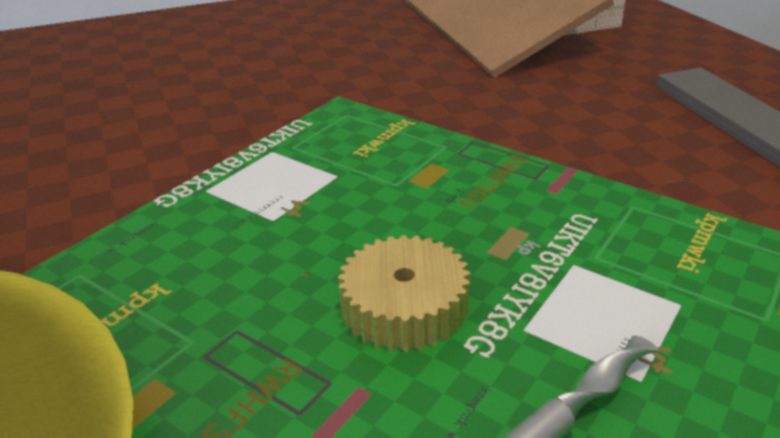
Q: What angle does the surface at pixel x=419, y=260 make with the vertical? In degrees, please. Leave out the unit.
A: 90
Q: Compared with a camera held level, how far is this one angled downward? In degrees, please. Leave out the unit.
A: 35
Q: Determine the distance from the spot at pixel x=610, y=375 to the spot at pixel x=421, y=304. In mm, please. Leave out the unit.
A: 68
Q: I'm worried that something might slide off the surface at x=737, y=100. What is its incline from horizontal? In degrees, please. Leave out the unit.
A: 0
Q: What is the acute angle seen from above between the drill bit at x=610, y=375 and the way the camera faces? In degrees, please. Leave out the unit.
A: 53
